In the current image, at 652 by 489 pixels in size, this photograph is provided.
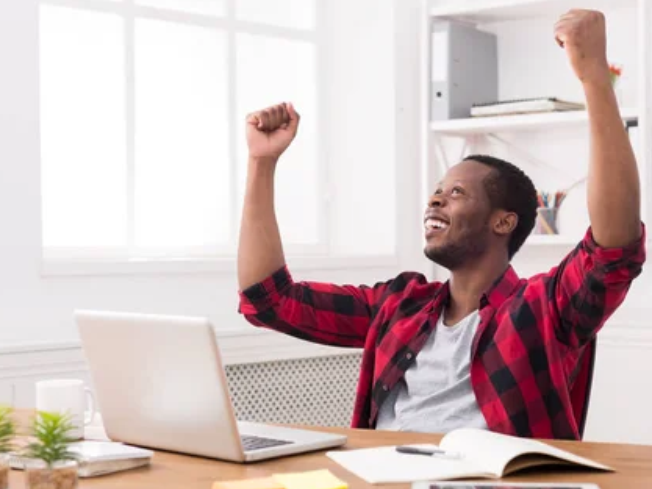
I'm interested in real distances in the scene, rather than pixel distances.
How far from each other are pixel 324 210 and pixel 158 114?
0.73 metres

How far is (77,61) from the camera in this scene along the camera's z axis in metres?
3.63

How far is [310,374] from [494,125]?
3.26 feet

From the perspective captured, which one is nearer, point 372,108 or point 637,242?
point 637,242

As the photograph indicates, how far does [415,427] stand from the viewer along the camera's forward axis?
2.23m

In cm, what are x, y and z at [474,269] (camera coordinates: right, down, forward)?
(29, 5, 239)

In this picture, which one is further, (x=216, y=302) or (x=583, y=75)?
(x=216, y=302)

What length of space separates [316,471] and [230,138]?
2.41 m

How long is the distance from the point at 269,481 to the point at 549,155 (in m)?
2.70

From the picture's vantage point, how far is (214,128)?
3954 millimetres

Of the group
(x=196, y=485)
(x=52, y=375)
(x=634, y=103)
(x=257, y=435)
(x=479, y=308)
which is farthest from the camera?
(x=634, y=103)

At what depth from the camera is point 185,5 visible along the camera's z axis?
12.8ft

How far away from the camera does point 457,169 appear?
8.06 feet

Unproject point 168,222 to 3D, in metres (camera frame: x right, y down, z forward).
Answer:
(-0.50, -0.07, 3.86)

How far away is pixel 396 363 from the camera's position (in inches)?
90.5

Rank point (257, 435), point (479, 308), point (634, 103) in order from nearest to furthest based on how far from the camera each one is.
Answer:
point (257, 435)
point (479, 308)
point (634, 103)

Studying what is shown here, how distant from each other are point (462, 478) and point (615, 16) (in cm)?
264

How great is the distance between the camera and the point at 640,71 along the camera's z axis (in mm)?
3553

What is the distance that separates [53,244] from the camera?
3.59 metres

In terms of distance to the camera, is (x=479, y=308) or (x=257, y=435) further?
(x=479, y=308)

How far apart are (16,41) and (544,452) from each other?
7.02ft

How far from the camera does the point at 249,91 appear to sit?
4.04 m

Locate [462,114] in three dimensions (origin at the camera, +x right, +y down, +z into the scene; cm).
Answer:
(45, -43, 400)
